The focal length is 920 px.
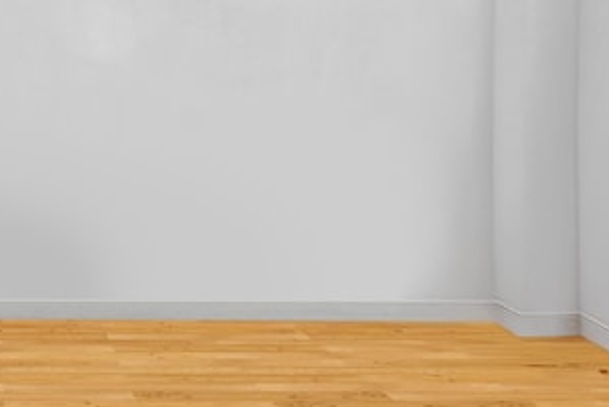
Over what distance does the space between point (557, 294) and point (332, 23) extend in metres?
1.94

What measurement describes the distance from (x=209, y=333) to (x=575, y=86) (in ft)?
7.81

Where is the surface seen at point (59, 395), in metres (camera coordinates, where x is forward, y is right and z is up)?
(3.81, -1.01, -0.79)

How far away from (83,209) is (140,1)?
126 centimetres

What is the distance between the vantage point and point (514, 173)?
5236 millimetres

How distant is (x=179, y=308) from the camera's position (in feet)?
17.7

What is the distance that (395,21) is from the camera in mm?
5434

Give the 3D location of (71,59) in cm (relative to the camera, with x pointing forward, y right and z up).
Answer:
(525, -136, 84)

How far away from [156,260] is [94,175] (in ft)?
2.03

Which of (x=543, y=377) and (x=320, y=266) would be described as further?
(x=320, y=266)

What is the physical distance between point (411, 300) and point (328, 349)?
94cm

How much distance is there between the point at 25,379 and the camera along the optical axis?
159 inches

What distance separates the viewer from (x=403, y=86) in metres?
5.48

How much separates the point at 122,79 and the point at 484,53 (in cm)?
212

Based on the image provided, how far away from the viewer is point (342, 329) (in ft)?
17.4

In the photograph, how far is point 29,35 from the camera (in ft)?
17.1

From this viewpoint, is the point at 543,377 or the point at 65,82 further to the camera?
the point at 65,82

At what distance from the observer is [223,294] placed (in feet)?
17.9

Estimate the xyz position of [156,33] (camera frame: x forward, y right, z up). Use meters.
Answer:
(5.30, -0.86, 0.99)

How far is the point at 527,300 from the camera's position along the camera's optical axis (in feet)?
17.1

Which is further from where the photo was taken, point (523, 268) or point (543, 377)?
point (523, 268)
